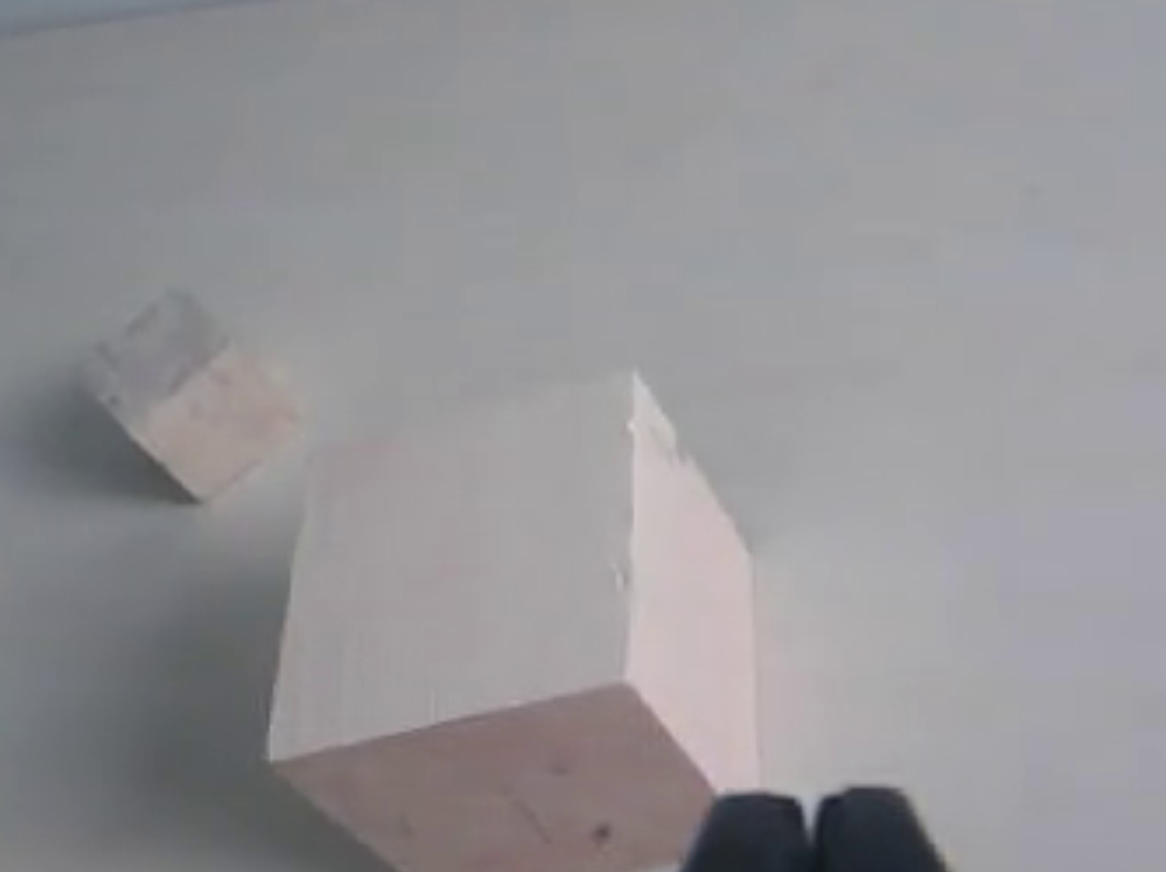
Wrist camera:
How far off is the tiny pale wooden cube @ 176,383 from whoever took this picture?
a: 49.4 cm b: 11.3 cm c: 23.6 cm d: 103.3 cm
a
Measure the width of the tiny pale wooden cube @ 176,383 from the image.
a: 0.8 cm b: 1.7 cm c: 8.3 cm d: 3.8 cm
d
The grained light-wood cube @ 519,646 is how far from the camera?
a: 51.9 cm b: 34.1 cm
b
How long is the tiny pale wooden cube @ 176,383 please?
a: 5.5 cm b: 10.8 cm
a
